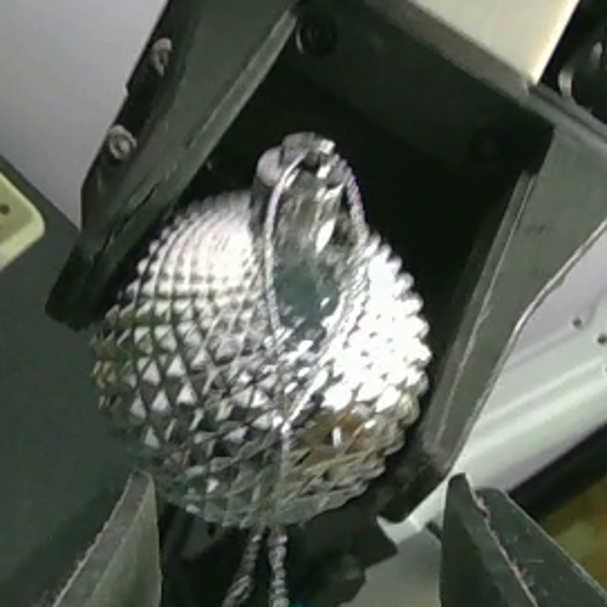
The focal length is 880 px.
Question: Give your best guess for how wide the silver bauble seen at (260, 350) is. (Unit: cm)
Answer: 4.3 centimetres.

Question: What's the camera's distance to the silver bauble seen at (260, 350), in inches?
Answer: 4.1 inches.

